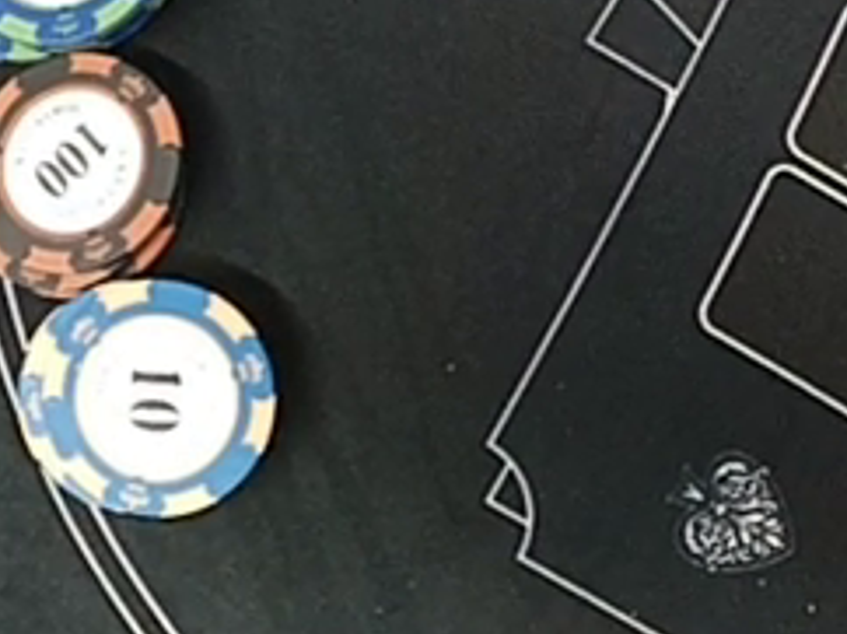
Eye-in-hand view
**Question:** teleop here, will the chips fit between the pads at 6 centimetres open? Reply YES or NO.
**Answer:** YES

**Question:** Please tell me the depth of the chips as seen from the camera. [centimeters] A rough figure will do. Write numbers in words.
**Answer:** Twenty centimetres

